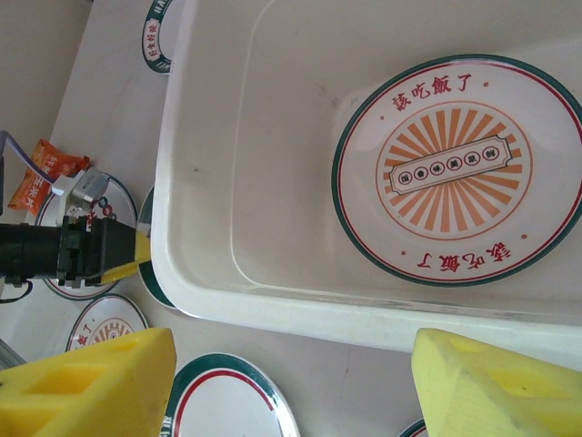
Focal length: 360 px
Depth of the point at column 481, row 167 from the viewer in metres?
0.269 meters

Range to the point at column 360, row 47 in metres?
0.283 meters

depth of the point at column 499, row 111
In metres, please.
0.270 meters

